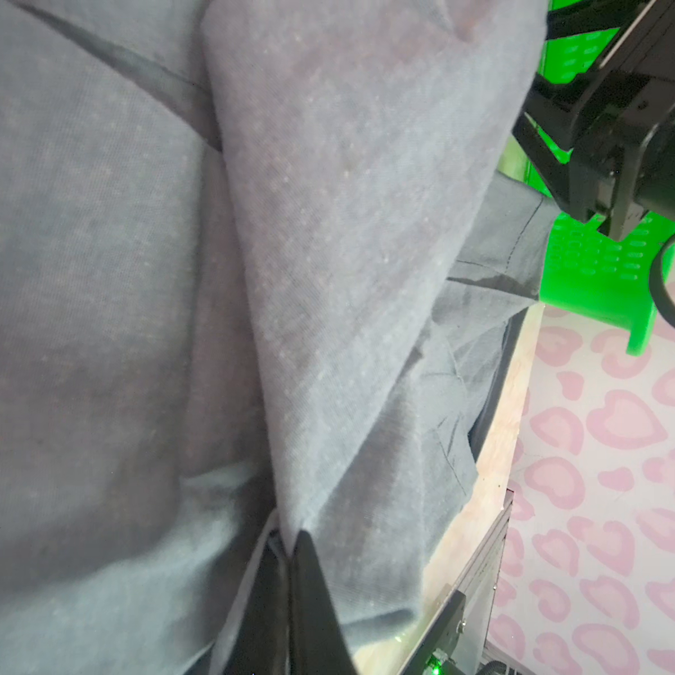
[request] If I flick the green basket at <594, 282> sideways toward whichever left-or-right border of the image is farthest, does it go left or right?
A) left
B) right
[reply] A
[request] Taking x to grow rightward, would the offset dx = x_object - x_centre for the grey cloth at <103, 338> be positive or negative?
A) negative
B) positive
[reply] A
[request] To hold on to the part of the grey cloth at <103, 338> with a single half-width crop, which side should I cut away, right or left?
A) left
B) right
[reply] B
